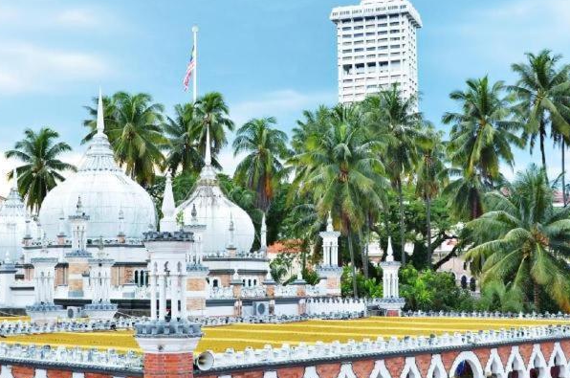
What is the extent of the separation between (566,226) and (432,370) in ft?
76.1

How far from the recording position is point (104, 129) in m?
77.9

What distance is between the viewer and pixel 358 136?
61.7m

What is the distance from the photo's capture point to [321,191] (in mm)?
59577

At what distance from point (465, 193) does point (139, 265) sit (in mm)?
25355

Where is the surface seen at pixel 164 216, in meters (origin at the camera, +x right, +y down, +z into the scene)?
(-3.29, 0.76, 23.92)

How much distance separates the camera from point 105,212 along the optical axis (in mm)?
56255

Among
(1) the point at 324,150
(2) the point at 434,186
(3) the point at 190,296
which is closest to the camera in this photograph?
(3) the point at 190,296

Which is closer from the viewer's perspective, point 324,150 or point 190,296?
point 190,296

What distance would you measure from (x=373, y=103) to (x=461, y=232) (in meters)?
13.6

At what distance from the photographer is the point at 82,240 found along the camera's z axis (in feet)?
168

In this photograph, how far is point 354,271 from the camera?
58754 mm

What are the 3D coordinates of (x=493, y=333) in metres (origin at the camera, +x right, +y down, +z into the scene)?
(8.08, 5.59, 34.48)

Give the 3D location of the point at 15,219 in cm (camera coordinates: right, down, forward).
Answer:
(-1992, 227, 6422)

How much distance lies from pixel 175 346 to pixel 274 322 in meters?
25.2

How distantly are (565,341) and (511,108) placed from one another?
27.8 meters

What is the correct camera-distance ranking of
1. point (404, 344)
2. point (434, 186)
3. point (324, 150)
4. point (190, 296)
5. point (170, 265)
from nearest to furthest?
point (170, 265) → point (404, 344) → point (190, 296) → point (324, 150) → point (434, 186)

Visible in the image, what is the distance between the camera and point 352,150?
2365 inches

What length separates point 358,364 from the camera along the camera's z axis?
28864 millimetres

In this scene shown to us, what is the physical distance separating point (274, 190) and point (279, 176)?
1.45 metres

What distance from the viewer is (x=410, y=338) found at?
102ft

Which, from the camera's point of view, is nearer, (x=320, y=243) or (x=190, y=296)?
(x=190, y=296)

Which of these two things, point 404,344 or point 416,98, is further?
point 416,98
